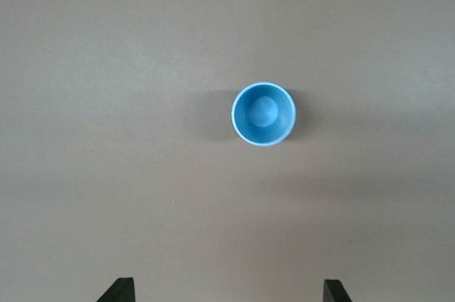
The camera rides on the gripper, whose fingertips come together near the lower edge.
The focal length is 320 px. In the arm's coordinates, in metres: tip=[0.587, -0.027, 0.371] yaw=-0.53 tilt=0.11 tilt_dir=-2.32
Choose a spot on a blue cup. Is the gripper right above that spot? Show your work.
Blue cup: at (264, 110)
Where the gripper would land: (247, 172)
Offset right in the image ≈ 0.027 m
Offset up in the image ≈ 0.099 m
Image right, in the arm's axes = (cos(yaw), sin(yaw)) = (cos(-0.53), sin(-0.53)) = (0.863, -0.506)
Image up, in the arm's axes = (-sin(yaw), cos(yaw)) = (0.506, 0.863)
Move = offset right × image right + offset up × image up = 0.027 × (0.863, -0.506) + 0.099 × (0.506, 0.863) = (0.073, 0.072) m
New position = tip + move = (0.587, -0.027) + (0.073, 0.072) = (0.660, 0.045) m
Distance to move = √(0.073² + 0.072²) = 0.103 m
Lined up (within 0.02 m)? 0.103 ≥ 0.02, so no
